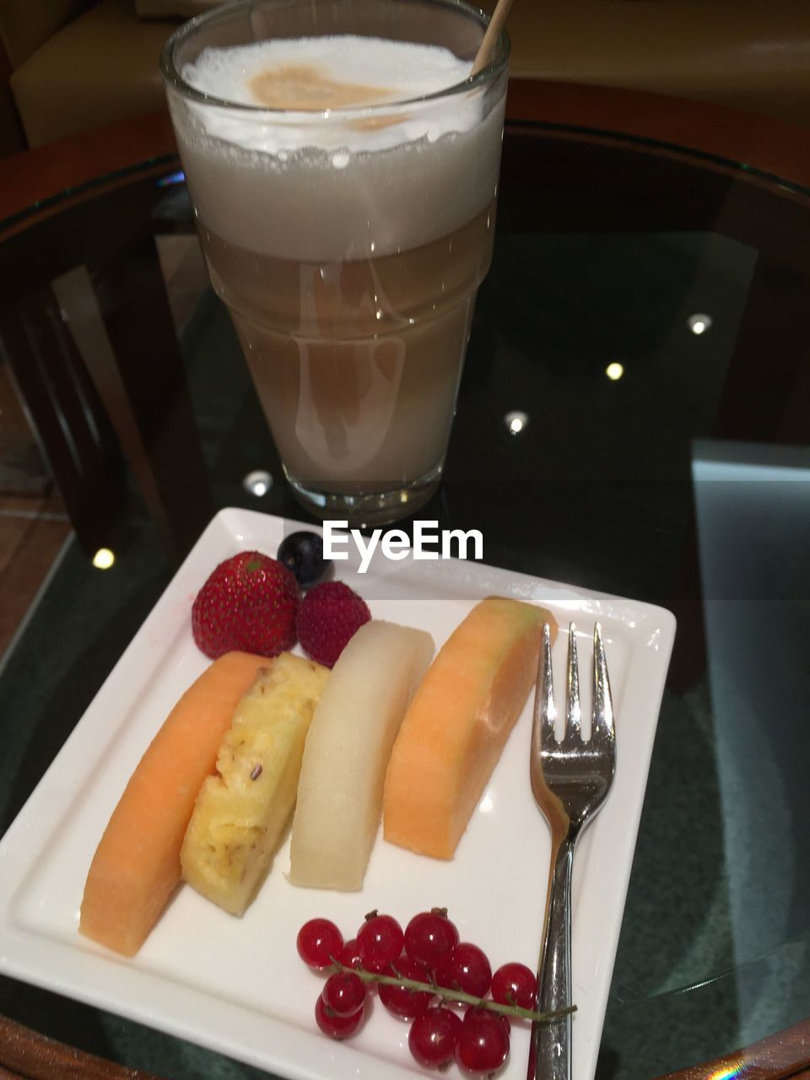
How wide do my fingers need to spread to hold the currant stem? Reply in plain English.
I'd put it at 0.2 cm.

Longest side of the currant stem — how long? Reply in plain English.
Estimated 5.2 cm.

